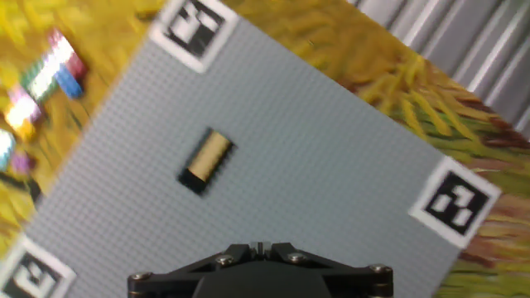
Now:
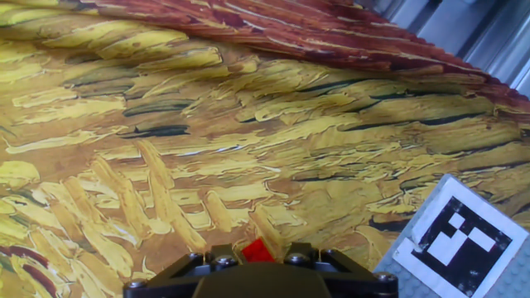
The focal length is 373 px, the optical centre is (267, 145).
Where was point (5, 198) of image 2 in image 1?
out of view
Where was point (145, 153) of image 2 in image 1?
out of view
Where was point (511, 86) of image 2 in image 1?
out of view
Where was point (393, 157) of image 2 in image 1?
out of view
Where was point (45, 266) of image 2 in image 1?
out of view
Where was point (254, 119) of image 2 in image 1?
out of view
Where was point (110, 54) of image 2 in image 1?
out of view
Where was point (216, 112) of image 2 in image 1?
out of view
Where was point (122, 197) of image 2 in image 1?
out of view
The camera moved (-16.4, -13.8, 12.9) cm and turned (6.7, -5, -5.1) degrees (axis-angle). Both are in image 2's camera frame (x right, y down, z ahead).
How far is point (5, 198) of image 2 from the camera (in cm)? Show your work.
In image 1: out of view, so can't triangulate
Depth by eye ≈ 28.3 cm
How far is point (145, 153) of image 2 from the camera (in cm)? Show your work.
In image 1: out of view, so can't triangulate
Depth by eye ≈ 28.0 cm
